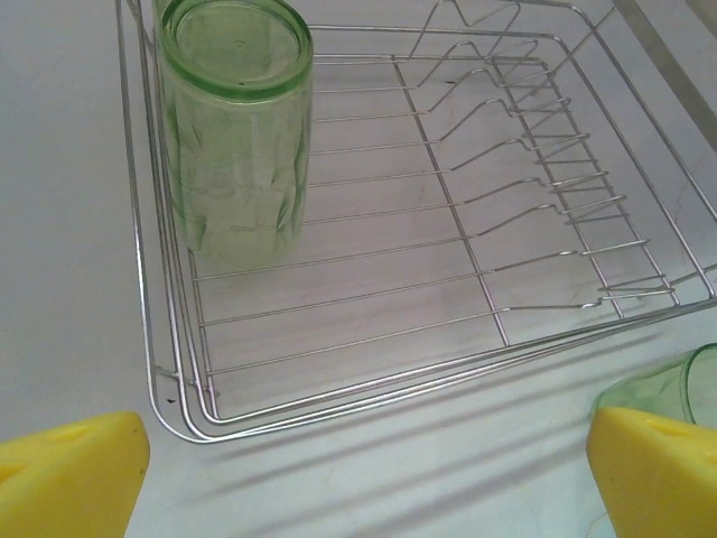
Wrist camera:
Operator: So how far away from us is the spot at pixel column 509, row 463 in this picture?
A) 0.08 meters B) 0.15 meters C) 0.04 meters D) 0.29 meters
Robot: D
Operator: Which one is more in the foreground, the spot at pixel column 316, row 472 or the spot at pixel column 468, row 170?
A) the spot at pixel column 316, row 472 B) the spot at pixel column 468, row 170
Robot: A
Operator: Checking: how far is the spot at pixel column 345, row 337 from the spot at pixel column 608, row 226?
A) 0.19 meters B) 0.12 meters C) 0.28 meters
Robot: C
Operator: Please tell me the depth of the spot at pixel column 345, row 337 as seen from the camera.
A) 0.14 meters B) 0.66 meters C) 1.45 meters D) 0.30 meters
Robot: D
Operator: Which lies at the greater depth: the spot at pixel column 210, row 225 or the spot at pixel column 691, row 85?
A) the spot at pixel column 691, row 85 B) the spot at pixel column 210, row 225
Robot: A
Operator: Please give distance of the spot at pixel column 210, row 225 from the spot at pixel column 691, row 85.
A) 1.17 meters B) 0.37 meters C) 0.66 meters D) 2.08 meters
Robot: B
Operator: What's the range from the camera to the spot at pixel column 608, row 226?
A) 0.89 meters B) 0.19 meters C) 0.41 meters D) 0.09 meters
Robot: C
